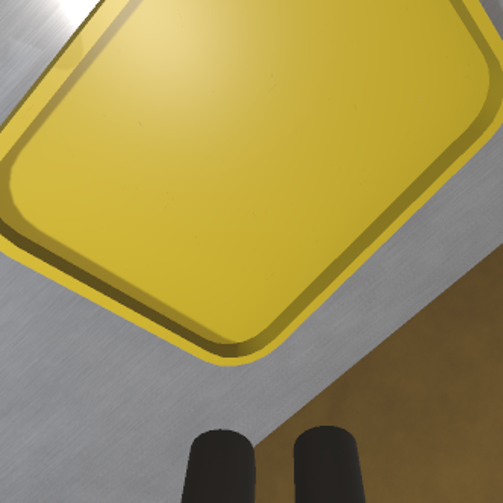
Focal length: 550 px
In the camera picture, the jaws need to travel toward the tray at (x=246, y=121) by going up.
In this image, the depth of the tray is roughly 31 cm.
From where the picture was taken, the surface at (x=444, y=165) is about 36 cm away.
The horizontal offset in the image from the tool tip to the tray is 2 cm left.
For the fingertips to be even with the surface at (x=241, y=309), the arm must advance 24 cm.
